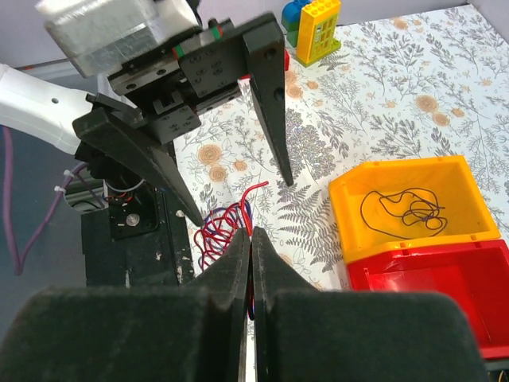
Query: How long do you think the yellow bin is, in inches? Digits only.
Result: 7.2
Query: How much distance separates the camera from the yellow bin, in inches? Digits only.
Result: 18.6
